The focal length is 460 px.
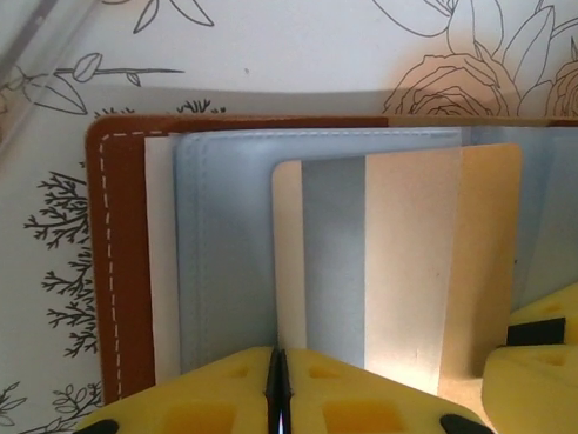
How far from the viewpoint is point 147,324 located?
0.285 ft

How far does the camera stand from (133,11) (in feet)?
0.255

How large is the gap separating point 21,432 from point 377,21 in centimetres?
10.9

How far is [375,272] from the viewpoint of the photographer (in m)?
0.094

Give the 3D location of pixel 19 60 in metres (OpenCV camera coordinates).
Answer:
(-0.045, -0.026, 0.073)

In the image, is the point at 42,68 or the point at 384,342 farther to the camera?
the point at 384,342

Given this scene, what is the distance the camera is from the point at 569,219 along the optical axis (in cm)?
11.3

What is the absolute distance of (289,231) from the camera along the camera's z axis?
8.6 cm

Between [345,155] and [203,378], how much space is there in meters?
0.047

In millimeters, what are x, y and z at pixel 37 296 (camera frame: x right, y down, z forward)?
(-47, 15, 83)

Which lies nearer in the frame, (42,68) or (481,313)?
(42,68)

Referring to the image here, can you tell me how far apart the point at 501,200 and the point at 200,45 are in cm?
7.0

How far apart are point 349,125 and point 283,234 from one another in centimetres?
2.8

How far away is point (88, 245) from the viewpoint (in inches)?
3.32

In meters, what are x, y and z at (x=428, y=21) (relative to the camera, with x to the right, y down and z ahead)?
(0.030, -0.042, 0.098)

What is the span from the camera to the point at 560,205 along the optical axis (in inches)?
4.36

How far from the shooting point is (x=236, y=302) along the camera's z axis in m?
0.089

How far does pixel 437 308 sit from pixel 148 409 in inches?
2.49

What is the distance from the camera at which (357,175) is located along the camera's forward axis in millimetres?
88

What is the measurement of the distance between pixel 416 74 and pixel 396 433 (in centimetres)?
7.2
